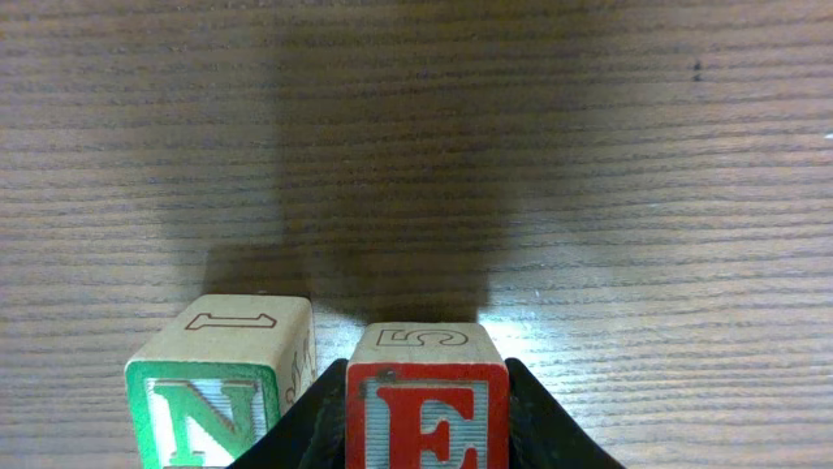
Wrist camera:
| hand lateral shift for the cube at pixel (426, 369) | Right 0.002 m. |
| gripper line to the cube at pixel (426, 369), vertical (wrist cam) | Up 0.016 m. |
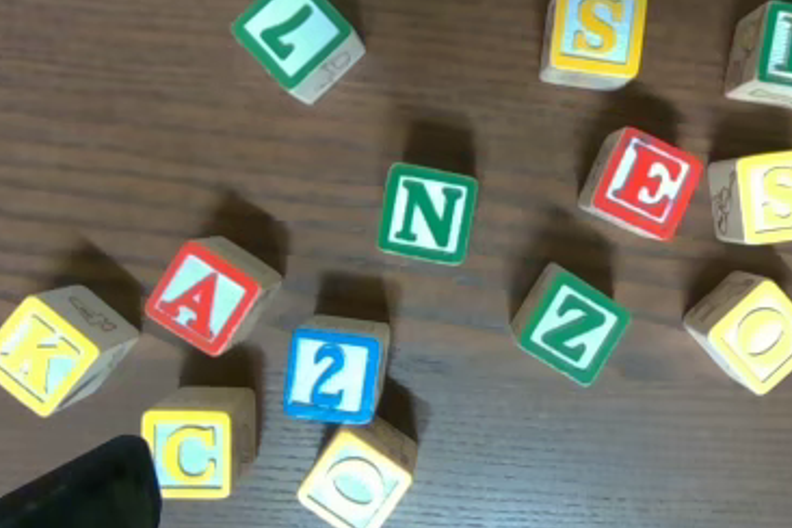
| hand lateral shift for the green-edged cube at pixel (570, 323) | Right 0.027 m. |
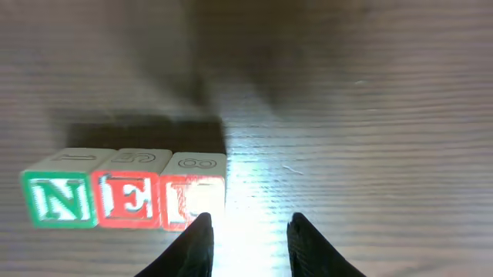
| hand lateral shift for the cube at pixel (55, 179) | Left 0.083 m. |
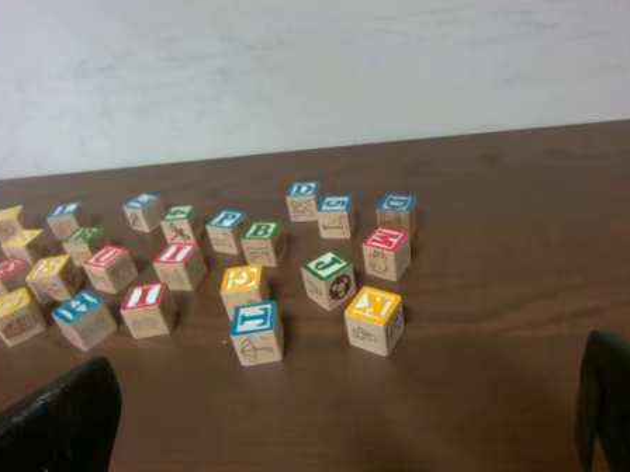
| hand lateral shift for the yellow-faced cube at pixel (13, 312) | Left 0.259 m. |
